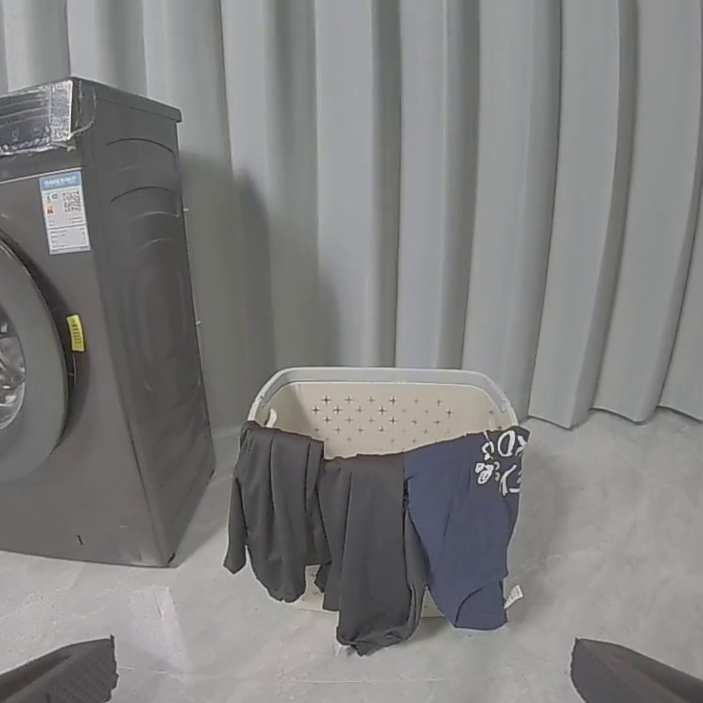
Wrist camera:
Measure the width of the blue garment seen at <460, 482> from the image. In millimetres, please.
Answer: approx. 130 mm
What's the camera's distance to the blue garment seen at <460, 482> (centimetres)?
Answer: approx. 60.1 cm
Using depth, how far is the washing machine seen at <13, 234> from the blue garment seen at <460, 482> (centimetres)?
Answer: approx. 71.0 cm
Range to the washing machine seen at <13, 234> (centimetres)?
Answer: approx. 61.9 cm
